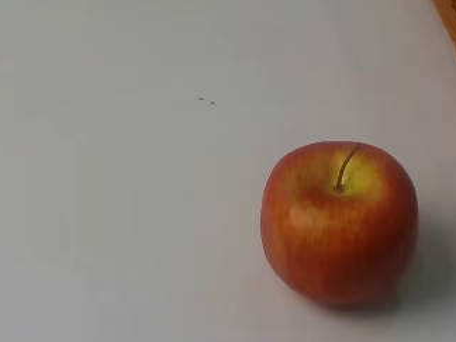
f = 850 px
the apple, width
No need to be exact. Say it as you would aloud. Seven centimetres.
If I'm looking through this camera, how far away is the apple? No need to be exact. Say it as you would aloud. Forty centimetres.
